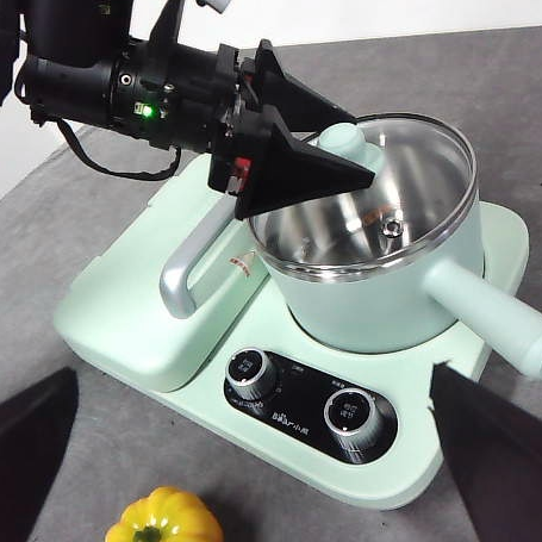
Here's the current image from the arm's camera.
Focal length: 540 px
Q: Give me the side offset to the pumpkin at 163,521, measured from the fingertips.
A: Left 5.9 cm.
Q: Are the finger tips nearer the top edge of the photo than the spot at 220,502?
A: Yes.
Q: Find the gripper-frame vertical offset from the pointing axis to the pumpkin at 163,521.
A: Down 21.8 cm.
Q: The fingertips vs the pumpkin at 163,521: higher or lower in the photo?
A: Higher.
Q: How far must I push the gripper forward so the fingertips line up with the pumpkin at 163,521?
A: ~16.1 cm.
